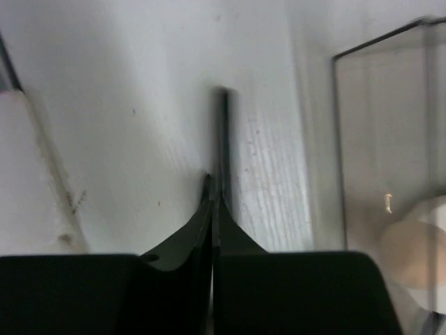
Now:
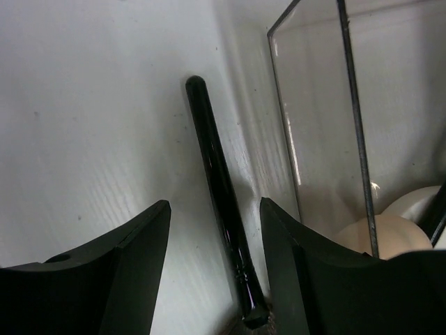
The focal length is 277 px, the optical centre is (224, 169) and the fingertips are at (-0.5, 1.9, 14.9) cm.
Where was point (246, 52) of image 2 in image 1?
[313, 72]
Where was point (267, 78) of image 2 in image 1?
[328, 95]
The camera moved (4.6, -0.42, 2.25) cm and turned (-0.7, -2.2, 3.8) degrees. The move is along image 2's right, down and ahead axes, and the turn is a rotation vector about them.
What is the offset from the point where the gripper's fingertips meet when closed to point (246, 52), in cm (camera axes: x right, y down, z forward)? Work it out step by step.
Same point in image 1: (313, 72)
Lens distortion: small
With the camera's turn undone = (313, 72) rotated by (0.7, 2.2, -3.8) degrees = (318, 61)
Parallax in x = 318 - 246 = 72 px
Pixels from centre = 318 - 224 = 94 px
Depth = (focal length · move right - pixels from centre · move ahead) / parallax = (277 · 4.6 - 94 · 2.25) / 72 = (1274.2 - 211.5) / 72 = 1062.7 / 72 = 14.8 cm
Right of the camera = (x - centre x) · depth / focal length = (246 - 224) · 14.8 / 277 = 1.2 cm
Down from the camera = (y - centre y) · depth / focal length = (52 - 169) · 14.8 / 277 = -6.3 cm
From the fingertips = (right, down, depth) - fingertips = (1.2, -6.3, 14.8) - (-0.5, 1.9, 14.9) = (1.7, -8.2, -0.1) cm
Is that point where the fingertips would close? no
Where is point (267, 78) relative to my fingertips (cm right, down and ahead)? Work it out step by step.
Same point in image 1: (328, 95)
Lens distortion: small
With the camera's turn undone = (328, 95) rotated by (0.7, 2.2, -3.8) degrees = (335, 83)
Parallax in x = 335 - 267 = 68 px
Pixels from centre = 335 - 224 = 111 px
Depth = (focal length · move right - pixels from centre · move ahead) / parallax = (277 · 4.6 - 111 · 2.25) / 68 = (1274.2 - 249.75) / 68 = 1024.45 / 68 = 15.1 cm
Right of the camera = (x - centre x) · depth / focal length = (267 - 224) · 15.1 / 277 = 2.3 cm
Down from the camera = (y - centre y) · depth / focal length = (78 - 169) · 15.1 / 277 = -5.0 cm
From the fingertips = (right, down, depth) - fingertips = (2.3, -5.0, 15.1) - (-0.5, 1.9, 14.9) = (2.8, -6.9, 0.2) cm
Is that point where the fingertips would close? no
